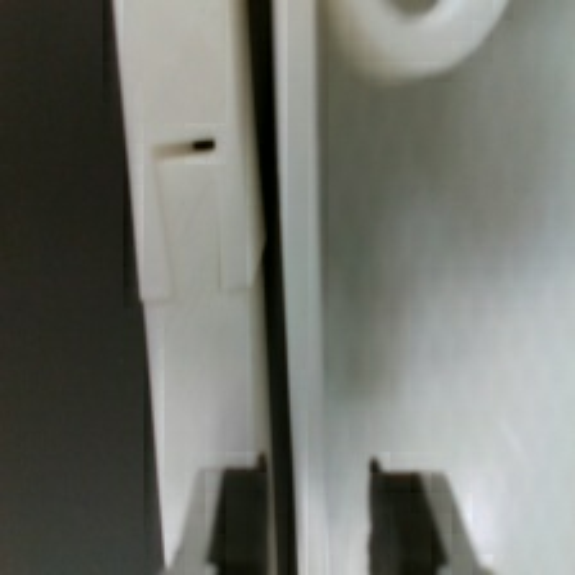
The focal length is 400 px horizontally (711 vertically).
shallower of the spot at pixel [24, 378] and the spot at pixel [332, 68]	the spot at pixel [332, 68]
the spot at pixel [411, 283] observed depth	4.0 inches
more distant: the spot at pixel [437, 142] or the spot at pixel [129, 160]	the spot at pixel [437, 142]
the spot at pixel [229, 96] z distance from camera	2.9 inches
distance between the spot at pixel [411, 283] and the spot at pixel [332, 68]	1.6 inches
